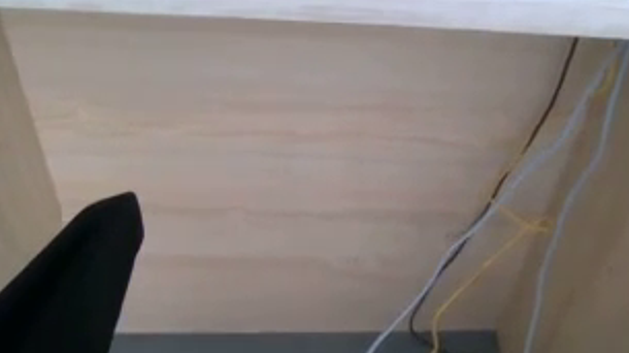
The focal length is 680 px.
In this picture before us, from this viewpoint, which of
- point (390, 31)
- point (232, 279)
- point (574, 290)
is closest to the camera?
point (390, 31)

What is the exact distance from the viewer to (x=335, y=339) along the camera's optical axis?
4.061 feet

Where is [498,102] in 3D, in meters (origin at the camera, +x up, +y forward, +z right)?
(0.096, 0.912, 0.243)

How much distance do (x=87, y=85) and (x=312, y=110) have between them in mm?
278

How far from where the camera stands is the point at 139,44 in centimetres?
85.2

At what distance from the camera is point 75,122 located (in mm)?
925

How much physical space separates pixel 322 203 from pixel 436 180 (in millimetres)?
170

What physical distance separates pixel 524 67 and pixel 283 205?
0.392 meters

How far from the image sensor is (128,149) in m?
0.958

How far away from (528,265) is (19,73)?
2.590 ft

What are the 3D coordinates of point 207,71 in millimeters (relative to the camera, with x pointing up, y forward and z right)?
(127, 878, -128)

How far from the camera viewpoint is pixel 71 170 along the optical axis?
977mm

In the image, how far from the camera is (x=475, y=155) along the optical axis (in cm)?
97.5

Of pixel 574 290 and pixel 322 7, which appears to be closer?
pixel 322 7

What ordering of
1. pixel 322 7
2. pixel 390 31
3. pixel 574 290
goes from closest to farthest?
pixel 322 7
pixel 390 31
pixel 574 290

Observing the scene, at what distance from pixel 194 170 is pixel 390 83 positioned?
299 mm

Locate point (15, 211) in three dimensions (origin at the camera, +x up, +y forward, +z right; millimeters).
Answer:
(-44, 860, -356)

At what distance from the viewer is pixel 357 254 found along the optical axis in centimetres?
111.3

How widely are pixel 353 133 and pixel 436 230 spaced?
0.773ft

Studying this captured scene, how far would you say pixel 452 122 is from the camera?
93.7 centimetres

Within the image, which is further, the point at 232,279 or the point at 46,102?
the point at 232,279

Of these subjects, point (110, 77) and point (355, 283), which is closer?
point (110, 77)

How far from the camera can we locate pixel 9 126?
2.766 feet
